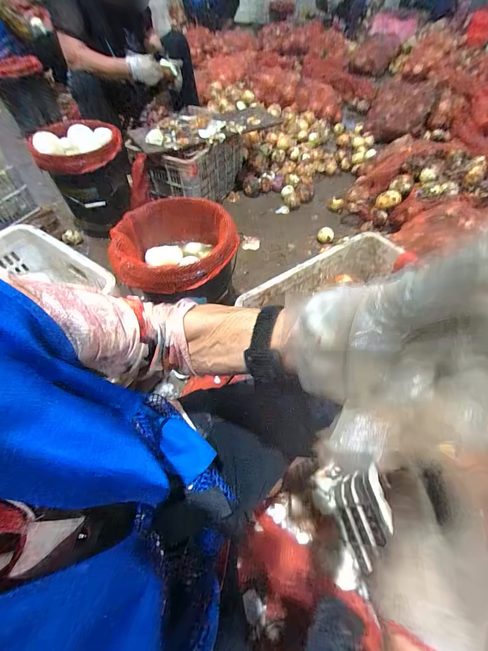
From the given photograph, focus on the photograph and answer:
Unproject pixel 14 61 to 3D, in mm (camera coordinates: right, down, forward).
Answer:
(-1306, -1500, 1566)

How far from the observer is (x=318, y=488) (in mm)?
685

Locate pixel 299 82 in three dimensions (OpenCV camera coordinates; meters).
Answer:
(0.400, -1.737, 1.969)

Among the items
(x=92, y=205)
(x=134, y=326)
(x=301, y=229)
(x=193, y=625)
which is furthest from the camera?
(x=301, y=229)

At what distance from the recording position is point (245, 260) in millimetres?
1257

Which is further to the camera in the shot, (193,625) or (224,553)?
(224,553)

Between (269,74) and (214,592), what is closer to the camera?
(214,592)

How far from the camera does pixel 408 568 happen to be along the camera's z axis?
0.173m

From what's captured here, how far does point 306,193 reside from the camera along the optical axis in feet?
4.882

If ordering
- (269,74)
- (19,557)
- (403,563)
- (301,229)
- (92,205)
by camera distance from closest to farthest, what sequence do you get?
(19,557) < (403,563) < (92,205) < (301,229) < (269,74)

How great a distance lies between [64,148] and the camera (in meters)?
1.067

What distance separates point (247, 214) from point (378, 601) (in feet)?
4.970

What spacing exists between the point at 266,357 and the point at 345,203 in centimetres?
138.6

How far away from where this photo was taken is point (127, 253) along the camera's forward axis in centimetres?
65.9

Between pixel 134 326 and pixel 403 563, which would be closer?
pixel 403 563

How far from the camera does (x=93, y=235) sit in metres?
1.242

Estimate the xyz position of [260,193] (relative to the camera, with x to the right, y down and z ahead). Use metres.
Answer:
(0.089, -0.704, 1.472)

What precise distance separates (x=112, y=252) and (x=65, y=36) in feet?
3.796

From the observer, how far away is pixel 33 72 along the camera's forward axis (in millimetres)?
1573

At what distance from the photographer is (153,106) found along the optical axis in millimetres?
1838

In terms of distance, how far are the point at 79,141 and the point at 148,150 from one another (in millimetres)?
293

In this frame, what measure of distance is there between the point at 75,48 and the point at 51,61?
45.17 inches

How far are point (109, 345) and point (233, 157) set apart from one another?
1.463 m
